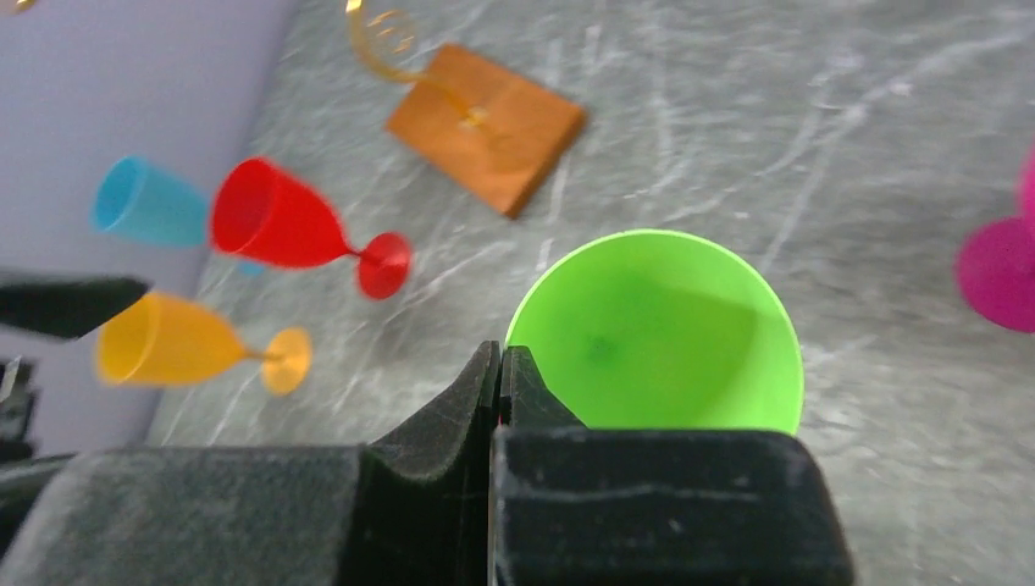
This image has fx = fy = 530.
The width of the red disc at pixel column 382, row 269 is 7.0 cm.
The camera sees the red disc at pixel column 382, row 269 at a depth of 55.6 cm.
